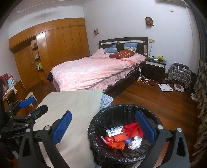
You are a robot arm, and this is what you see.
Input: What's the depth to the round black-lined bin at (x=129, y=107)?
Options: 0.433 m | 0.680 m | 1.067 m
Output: 0.433 m
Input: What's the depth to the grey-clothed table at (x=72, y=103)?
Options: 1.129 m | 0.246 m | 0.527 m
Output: 0.527 m
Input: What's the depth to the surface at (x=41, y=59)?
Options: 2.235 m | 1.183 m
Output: 2.235 m
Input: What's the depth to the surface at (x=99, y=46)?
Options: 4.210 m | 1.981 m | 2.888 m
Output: 2.888 m
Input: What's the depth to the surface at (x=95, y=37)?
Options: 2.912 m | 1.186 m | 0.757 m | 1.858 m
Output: 2.912 m
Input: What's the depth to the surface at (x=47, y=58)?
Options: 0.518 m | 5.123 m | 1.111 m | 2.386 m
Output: 2.386 m
